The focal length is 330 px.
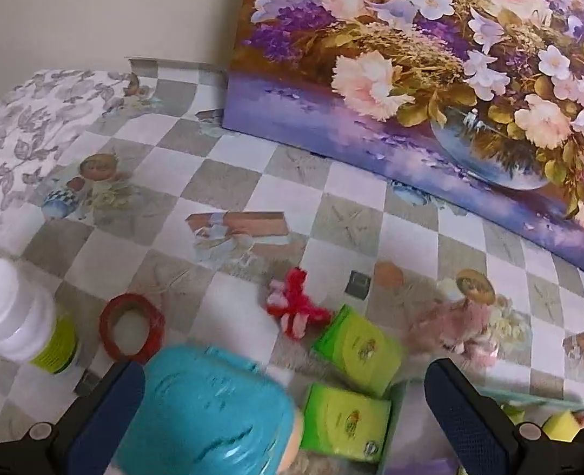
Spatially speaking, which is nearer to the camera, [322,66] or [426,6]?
[426,6]

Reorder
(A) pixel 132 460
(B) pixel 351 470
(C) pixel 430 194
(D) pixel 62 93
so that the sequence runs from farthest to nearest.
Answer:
(D) pixel 62 93 → (C) pixel 430 194 → (B) pixel 351 470 → (A) pixel 132 460

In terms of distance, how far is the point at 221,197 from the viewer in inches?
12.79

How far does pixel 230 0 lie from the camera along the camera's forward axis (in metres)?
0.360

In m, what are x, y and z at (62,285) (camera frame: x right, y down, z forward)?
(-0.207, 0.039, 0.247)

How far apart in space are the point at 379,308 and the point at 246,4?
0.337 metres

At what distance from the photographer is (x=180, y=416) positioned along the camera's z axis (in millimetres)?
135

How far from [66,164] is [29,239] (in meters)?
0.110

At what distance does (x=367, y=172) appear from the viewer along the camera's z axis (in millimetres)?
377

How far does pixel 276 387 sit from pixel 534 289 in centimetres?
34.4

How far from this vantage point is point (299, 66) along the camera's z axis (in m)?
0.323

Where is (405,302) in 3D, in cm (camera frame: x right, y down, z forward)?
(10.4, 5.8, 28.7)

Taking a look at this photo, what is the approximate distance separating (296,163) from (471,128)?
0.663ft

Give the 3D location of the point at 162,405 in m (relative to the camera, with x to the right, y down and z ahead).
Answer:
(-0.063, 0.080, 0.137)

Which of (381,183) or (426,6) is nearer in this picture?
(426,6)

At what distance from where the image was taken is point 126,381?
0.086 metres

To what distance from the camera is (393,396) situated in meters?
0.216

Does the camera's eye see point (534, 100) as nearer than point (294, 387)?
No

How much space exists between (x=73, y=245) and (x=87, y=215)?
3.6 centimetres

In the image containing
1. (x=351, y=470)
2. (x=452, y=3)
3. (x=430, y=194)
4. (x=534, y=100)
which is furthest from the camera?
(x=430, y=194)

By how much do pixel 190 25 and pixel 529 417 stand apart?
2.088 feet

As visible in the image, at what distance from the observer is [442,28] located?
261 mm

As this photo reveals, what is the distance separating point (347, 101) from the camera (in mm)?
335
